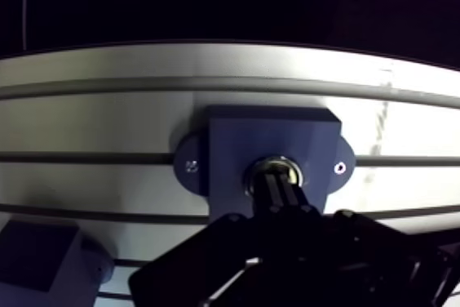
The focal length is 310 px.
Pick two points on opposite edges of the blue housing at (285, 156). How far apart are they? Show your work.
Actual size ≈ 11.5 cm
Opposite edges: (173, 167), (351, 150)
Size in pixels = √((351 - 173)² + (167 - 150)²) = 179 px
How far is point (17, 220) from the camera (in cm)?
22.7
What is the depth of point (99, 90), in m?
0.184
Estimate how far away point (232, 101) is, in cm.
18.4
